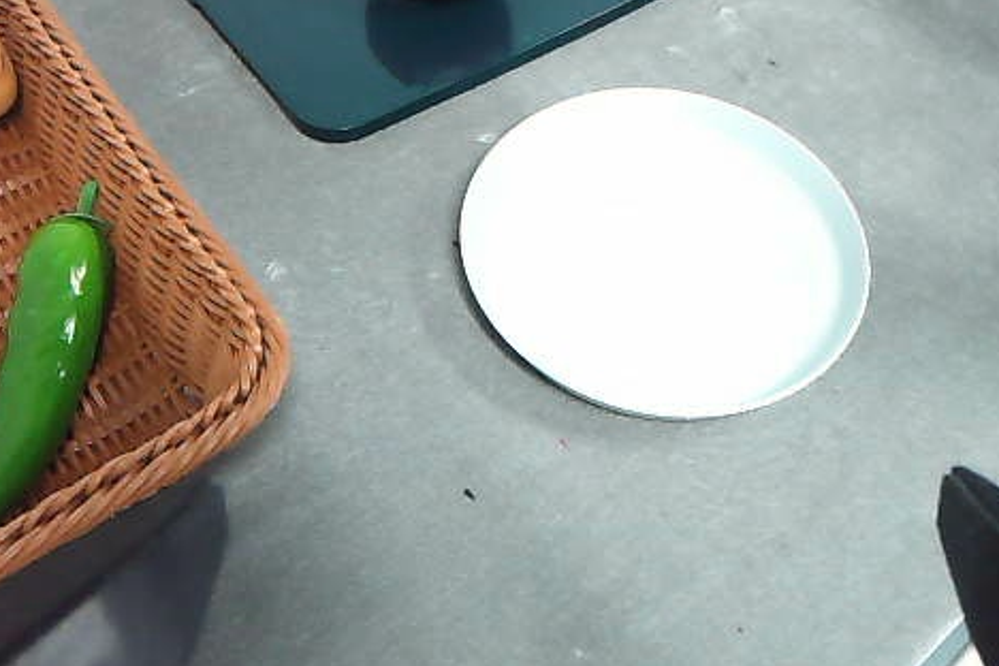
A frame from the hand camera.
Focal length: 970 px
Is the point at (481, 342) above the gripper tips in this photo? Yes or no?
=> yes
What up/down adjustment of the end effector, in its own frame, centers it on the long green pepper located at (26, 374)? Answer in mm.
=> down by 87 mm
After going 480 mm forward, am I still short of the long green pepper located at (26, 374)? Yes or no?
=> no
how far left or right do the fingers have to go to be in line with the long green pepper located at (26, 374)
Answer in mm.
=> left by 201 mm
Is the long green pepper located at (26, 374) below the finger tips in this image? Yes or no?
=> no
